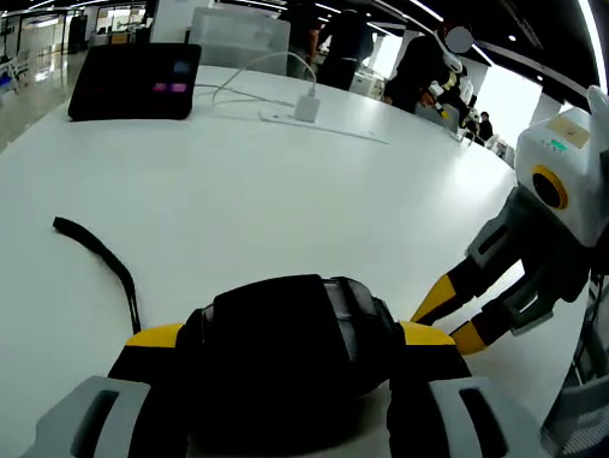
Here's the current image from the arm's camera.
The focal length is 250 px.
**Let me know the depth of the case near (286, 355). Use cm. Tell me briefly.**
Depth: 7.1 centimeters.

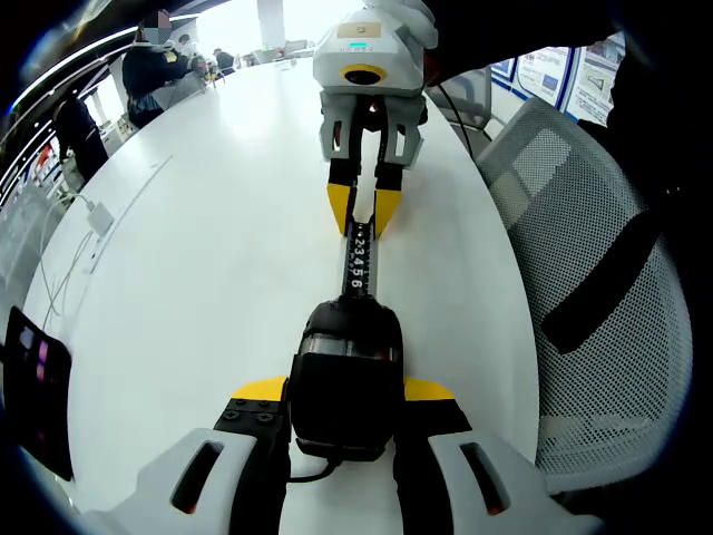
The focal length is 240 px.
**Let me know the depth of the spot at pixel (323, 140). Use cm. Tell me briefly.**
Depth: 18.4 centimeters.

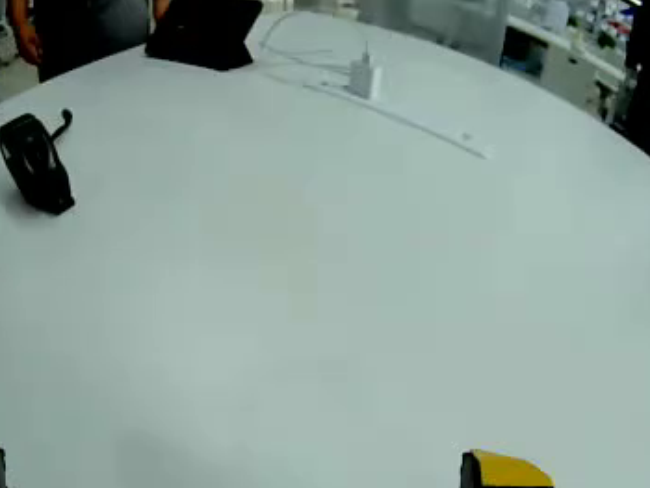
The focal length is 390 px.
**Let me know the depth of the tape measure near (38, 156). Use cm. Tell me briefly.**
Depth: 29.0 centimeters.

